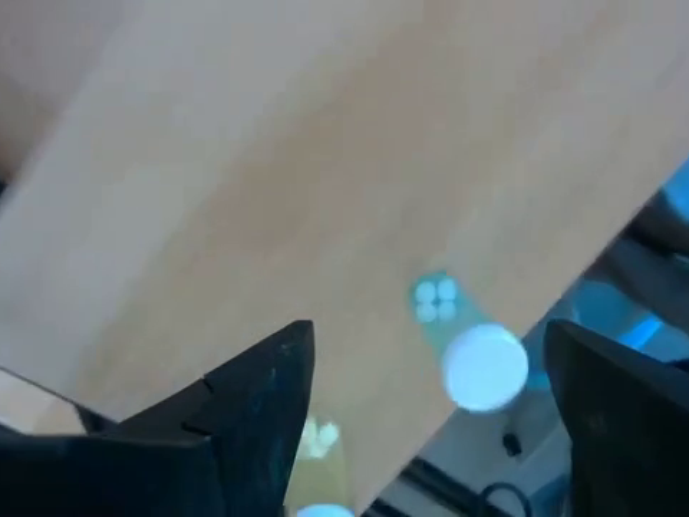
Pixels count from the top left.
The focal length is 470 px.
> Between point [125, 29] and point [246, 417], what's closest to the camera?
point [246, 417]
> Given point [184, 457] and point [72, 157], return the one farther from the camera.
point [72, 157]
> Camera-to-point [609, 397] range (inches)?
2.9
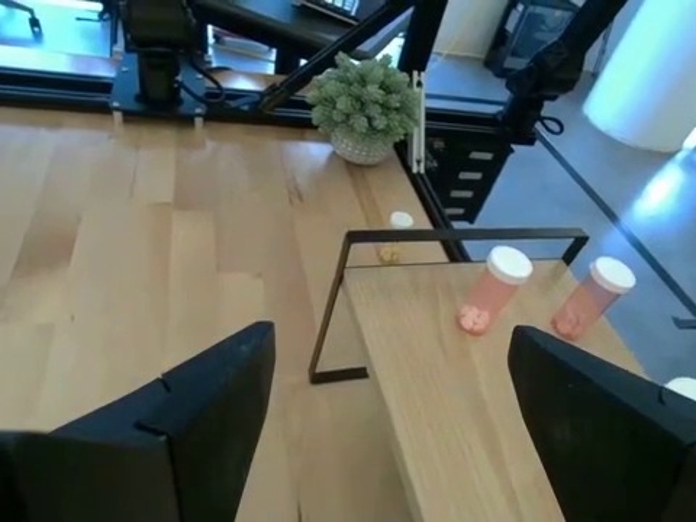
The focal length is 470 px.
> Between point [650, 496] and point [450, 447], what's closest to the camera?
point [650, 496]
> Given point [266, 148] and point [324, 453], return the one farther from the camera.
point [266, 148]
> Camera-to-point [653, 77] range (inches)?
108.6
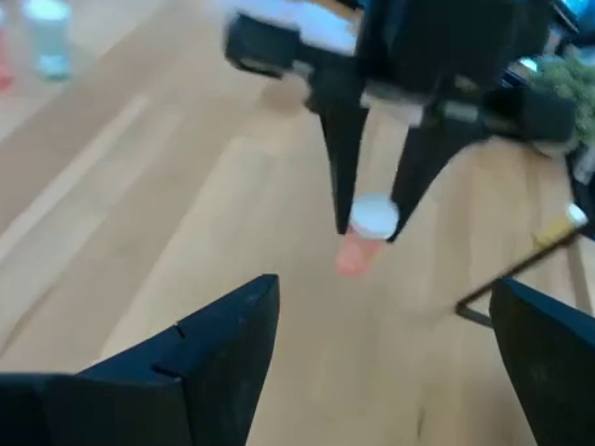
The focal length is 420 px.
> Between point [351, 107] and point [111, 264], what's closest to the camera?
point [351, 107]
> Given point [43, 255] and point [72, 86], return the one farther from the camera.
point [72, 86]
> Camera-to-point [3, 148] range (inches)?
13.8
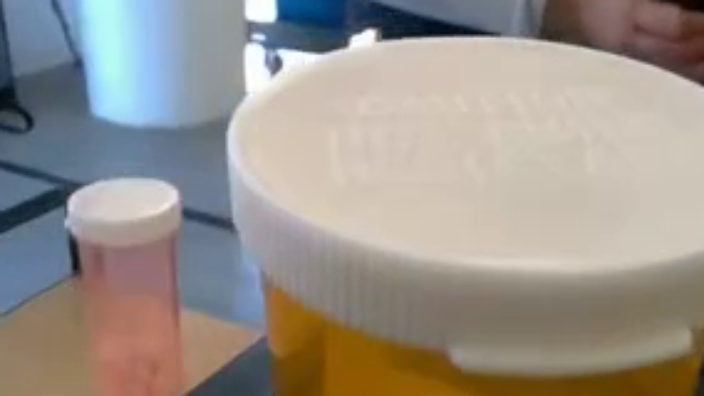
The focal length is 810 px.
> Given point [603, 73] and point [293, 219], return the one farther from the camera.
point [603, 73]
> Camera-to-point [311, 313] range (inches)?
2.7
